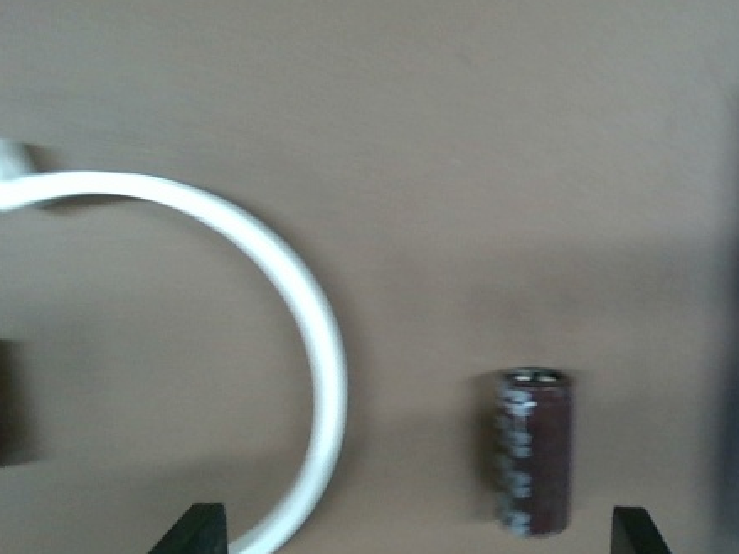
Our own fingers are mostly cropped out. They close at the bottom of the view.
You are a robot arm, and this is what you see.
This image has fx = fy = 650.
1. Looking at this frame, how far are the fingertips from the electrolytic capacitor at 534,452?
The gap is 9.2 cm.
